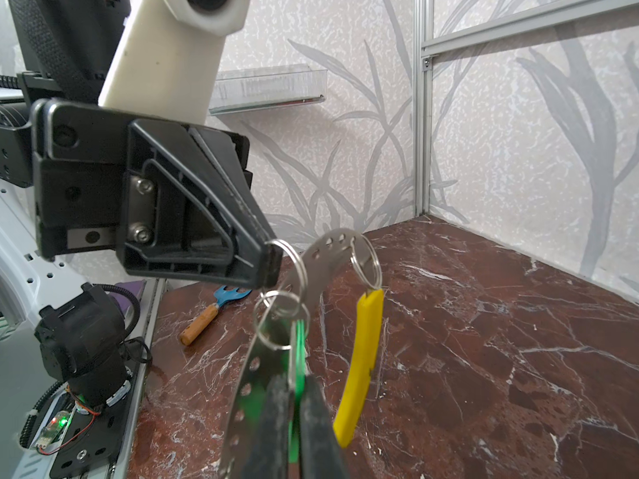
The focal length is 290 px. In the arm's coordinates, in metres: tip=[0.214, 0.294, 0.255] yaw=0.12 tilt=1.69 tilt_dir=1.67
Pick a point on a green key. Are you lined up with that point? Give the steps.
Green key: at (295, 354)
Going straight down, the gripper lands at: (286, 388)
Offset right in the picture ≈ 0.005 m
Offset up in the picture ≈ -0.004 m
Picture right, in the arm's axes = (cos(yaw), sin(yaw)) = (cos(0.12), sin(0.12)) = (0.993, 0.120)
Picture up, in the arm's axes = (-sin(yaw), cos(yaw)) = (-0.120, 0.993)
Move = offset right × picture right + offset up × picture up = 0.005 × (0.993, 0.120) + (-0.004) × (-0.120, 0.993) = (0.005, -0.003) m
Goal = tip + move = (0.214, 0.294) + (0.005, -0.003) = (0.219, 0.291) m
Distance to move = √(0.005² + (-0.003)²) = 0.006 m
Lined up (within 0.02 m)? 0.006 < 0.02, so yes
